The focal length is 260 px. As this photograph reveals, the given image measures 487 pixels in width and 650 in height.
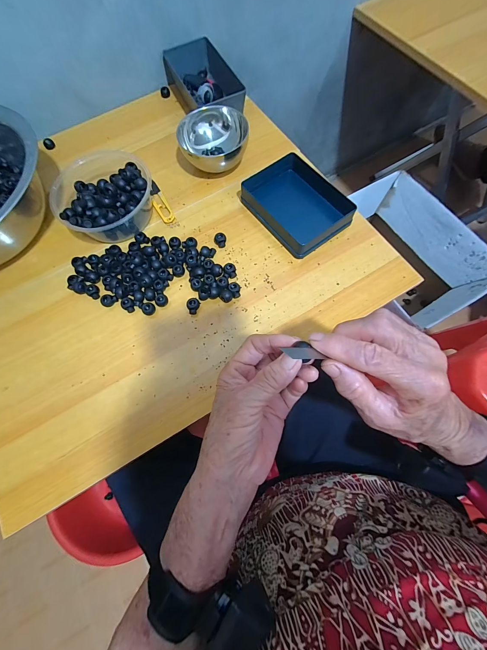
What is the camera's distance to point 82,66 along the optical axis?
17.56 inches

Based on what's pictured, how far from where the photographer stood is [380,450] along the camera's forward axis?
35.1cm

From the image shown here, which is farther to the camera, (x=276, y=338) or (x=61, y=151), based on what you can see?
(x=61, y=151)

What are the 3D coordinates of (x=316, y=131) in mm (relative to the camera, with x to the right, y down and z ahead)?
(230, -606, 834)

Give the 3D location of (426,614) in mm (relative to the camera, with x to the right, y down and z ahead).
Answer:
(126, 199, 181)

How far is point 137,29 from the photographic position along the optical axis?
0.442 m

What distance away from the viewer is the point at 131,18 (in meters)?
0.429

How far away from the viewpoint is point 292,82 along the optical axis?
65.5cm

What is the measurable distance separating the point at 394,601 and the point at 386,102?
1228mm

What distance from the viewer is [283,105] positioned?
69.7 cm

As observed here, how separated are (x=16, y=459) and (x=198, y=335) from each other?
25.8cm

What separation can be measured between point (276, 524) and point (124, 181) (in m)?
0.478

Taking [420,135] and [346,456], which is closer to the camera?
[346,456]

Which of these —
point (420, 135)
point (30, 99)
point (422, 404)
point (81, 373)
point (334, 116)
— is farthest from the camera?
point (420, 135)

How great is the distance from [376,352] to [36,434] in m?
0.390

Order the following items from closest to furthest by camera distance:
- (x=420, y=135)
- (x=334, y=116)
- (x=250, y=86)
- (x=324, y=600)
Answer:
(x=324, y=600), (x=250, y=86), (x=334, y=116), (x=420, y=135)

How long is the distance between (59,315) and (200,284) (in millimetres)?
204

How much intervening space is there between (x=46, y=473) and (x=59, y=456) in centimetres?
2.0

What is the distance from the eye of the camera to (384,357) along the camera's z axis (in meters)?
0.182

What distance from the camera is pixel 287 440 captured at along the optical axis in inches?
15.81

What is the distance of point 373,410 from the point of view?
0.663 feet

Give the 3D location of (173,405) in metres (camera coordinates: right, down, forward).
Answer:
(-0.087, 0.099, 0.326)

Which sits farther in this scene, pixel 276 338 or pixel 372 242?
pixel 372 242
